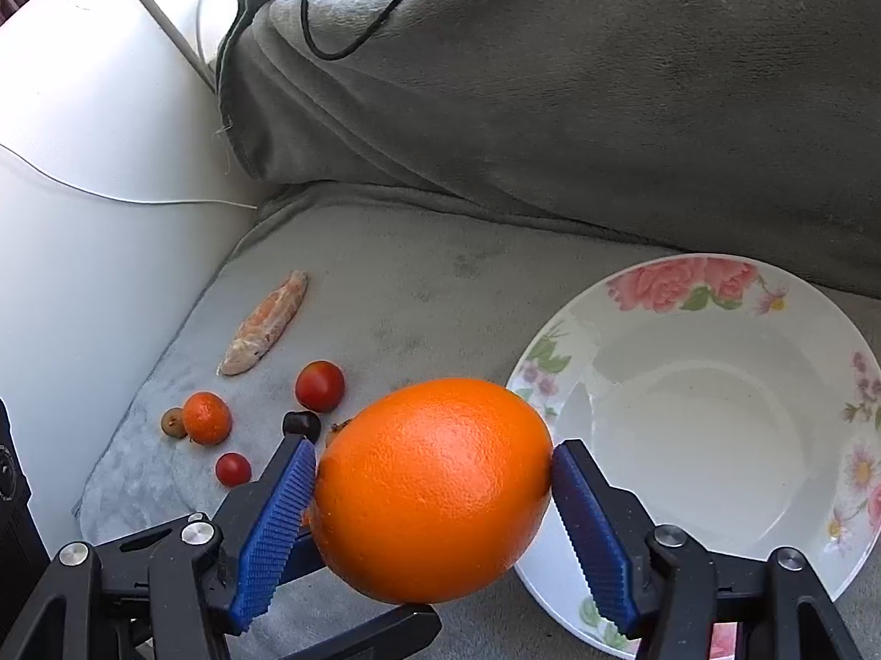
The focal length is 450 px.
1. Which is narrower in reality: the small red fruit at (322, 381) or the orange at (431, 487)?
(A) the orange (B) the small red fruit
B
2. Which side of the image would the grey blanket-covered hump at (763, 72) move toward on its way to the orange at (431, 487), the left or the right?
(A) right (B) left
B
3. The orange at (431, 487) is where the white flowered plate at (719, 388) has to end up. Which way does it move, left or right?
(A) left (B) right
A
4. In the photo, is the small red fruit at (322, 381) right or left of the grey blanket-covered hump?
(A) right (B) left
B
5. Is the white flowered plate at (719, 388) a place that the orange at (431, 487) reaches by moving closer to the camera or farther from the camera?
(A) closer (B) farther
B
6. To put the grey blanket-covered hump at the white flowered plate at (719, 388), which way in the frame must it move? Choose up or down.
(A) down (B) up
A
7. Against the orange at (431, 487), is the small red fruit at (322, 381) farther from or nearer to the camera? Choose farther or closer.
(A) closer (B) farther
B
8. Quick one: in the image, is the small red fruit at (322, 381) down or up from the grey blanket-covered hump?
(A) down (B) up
A
